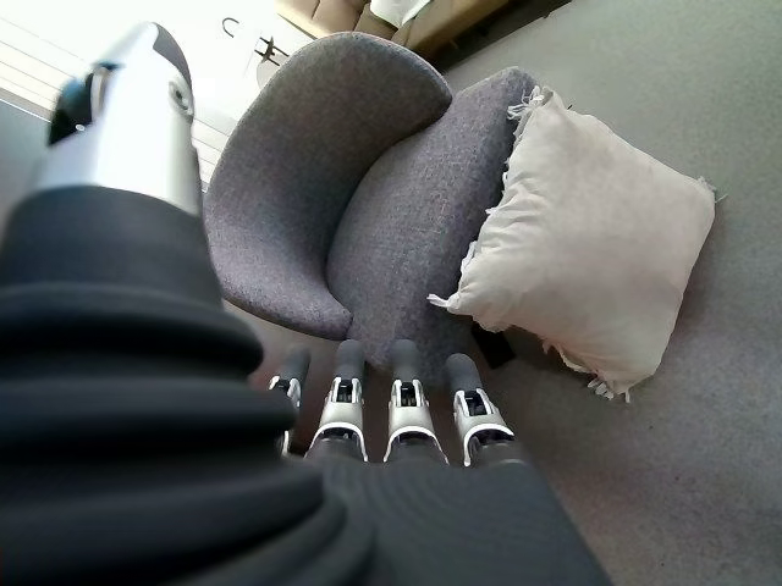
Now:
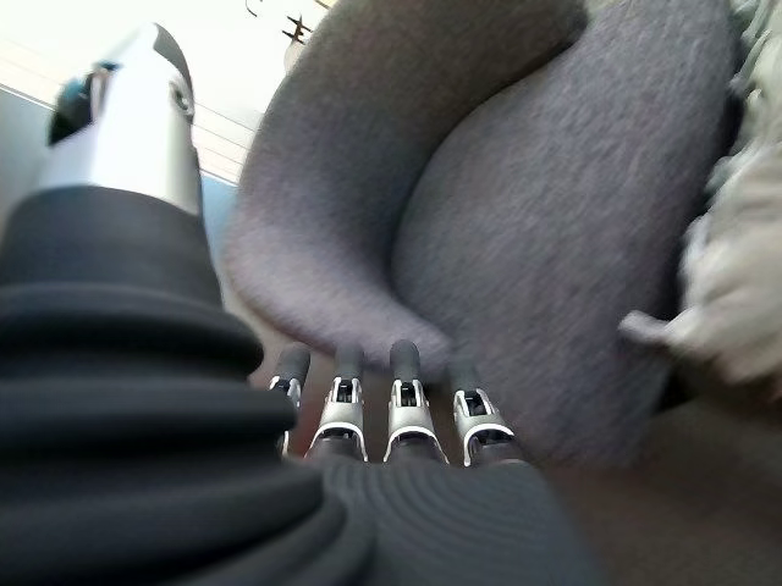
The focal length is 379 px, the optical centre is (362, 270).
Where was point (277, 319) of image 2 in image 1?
[230, 294]
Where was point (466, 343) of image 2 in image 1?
[359, 312]
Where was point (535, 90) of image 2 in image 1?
[417, 146]
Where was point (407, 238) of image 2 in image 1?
[338, 241]
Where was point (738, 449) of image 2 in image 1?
[531, 385]
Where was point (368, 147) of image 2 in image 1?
[311, 169]
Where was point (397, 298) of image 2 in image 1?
[325, 284]
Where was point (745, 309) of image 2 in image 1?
[481, 288]
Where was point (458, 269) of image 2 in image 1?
[362, 264]
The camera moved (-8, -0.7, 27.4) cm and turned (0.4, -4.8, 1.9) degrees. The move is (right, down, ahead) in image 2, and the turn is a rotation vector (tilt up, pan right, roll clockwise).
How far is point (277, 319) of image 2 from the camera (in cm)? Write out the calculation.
Same point in image 1: (230, 294)
Lens distortion: small
Corrected for the turn = (230, 294) rotated by (-0.4, 4.8, -1.9) degrees = (265, 300)
Parallax in y = 300 − 319 = -19 px
Pixels from centre = 300 − 270 = 30 px
Depth = (focal length × move down − pixels from centre × move ahead) ÷ parallax = (379 × (-0.7) − 30 × 27.4) ÷ (-19) = (-265.3 − 822) ÷ (-19) = -1087.3 ÷ (-19) = 57.2 cm
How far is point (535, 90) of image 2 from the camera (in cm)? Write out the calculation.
Same point in image 1: (417, 146)
Lens distortion: small
Corrected for the turn = (417, 146) rotated by (-0.4, 4.8, -1.9) degrees = (446, 145)
Parallax in x = 446 − 535 = -89 px
Pixels from centre = 446 − 362 = 84 px
Depth = (focal length × move right − pixels from centre × move ahead) ÷ parallax = (379 × (-8) − 84 × 27.4) ÷ (-89) = (-3032 − 2301.6) ÷ (-89) = -5333.6 ÷ (-89) = 59.9 cm
